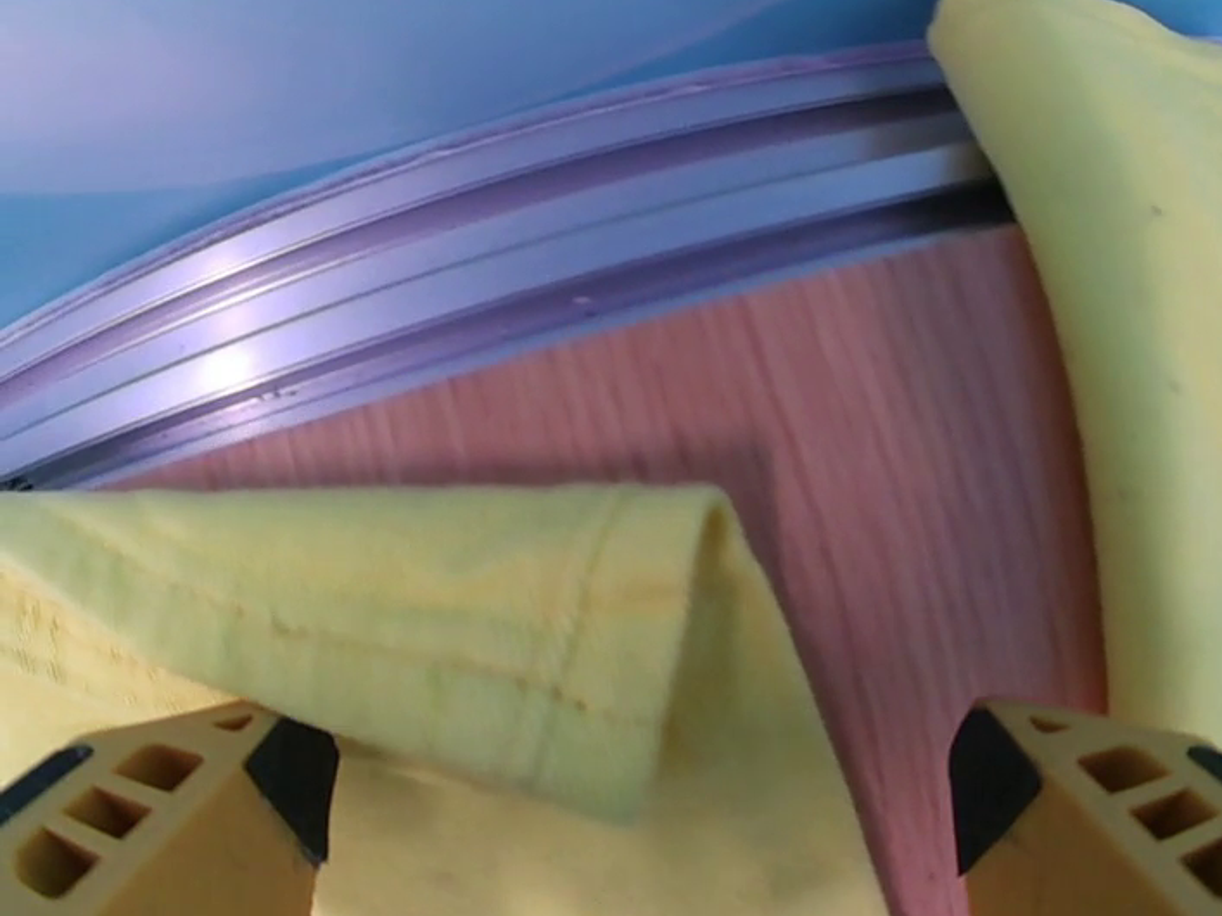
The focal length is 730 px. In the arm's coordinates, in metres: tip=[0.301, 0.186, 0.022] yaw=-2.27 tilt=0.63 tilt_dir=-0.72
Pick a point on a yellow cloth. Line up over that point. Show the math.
Yellow cloth: pixel (483, 605)
Spot straight below the gripper: (662, 728)
Gap right in the picture: about -0.025 m
Gap up in the picture: about 0.021 m
Picture right, in the arm's axes = (cos(yaw), sin(yaw)) = (cos(-2.27), sin(-2.27)) = (-0.644, -0.765)
Picture up, in the arm's axes = (-sin(yaw), cos(yaw)) = (0.765, -0.644)
Move = gap right * picture right + gap up * picture up = -0.025 * (-0.644, -0.765) + 0.021 * (0.765, -0.644) = (0.032, 0.006) m
Goal = tip + move = (0.301, 0.186) + (0.032, 0.006) = (0.333, 0.192) m
Length of the move = sqrt(0.032^2 + 0.006^2) = 0.033 m
Lined up before moving (within 0.02 m)? 0.033 >= 0.02, so no
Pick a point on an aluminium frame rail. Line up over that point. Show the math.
Aluminium frame rail: pixel (113, 365)
Spot straight below the gripper: (662, 728)
Gap right in the picture: about -0.147 m
Gap up in the picture: about 0.066 m
Picture right, in the arm's axes = (cos(yaw), sin(yaw)) = (cos(-2.27), sin(-2.27)) = (-0.644, -0.765)
Picture up, in the arm's axes = (-sin(yaw), cos(yaw)) = (0.765, -0.644)
Move = gap right * picture right + gap up * picture up = -0.147 * (-0.644, -0.765) + 0.066 * (0.765, -0.644) = (0.145, 0.070) m
Goal = tip + move = (0.301, 0.186) + (0.145, 0.070) = (0.446, 0.256) m
Length of the move = sqrt(0.145^2 + 0.070^2) = 0.161 m
Lined up before moving (within 0.02 m)? 0.161 >= 0.02, so no
